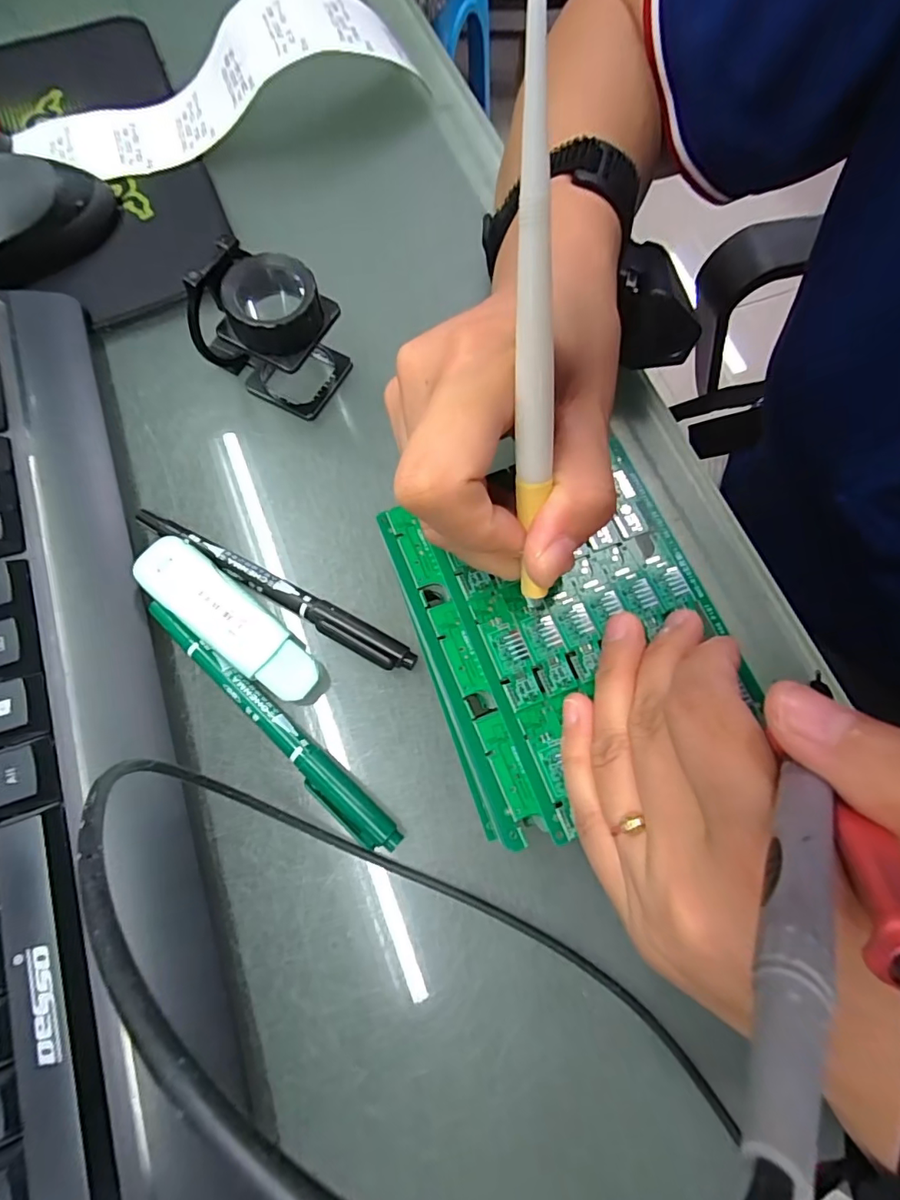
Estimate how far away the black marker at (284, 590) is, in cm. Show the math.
Edges: (137, 513), (414, 667)
Physical size parallel to the image plane: about 13.6 cm
Size in the image = sqrt((414 - 137)^2 + (667 - 513)^2) = 317 px
Focal length: about 520 px
Distance from the camera = focal length * physical size / size in the image = 520 * 13.6 / 317 = 22.3 cm
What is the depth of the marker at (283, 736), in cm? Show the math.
Edges: (154, 600), (393, 849)
Physical size parallel to the image plane: about 13.6 cm
Size in the image = sqrt((393 - 154)^2 + (849 - 600)^2) = 345 px
Distance from the camera = focal length * physical size / size in the image = 520 * 13.6 / 345 = 20.5 cm
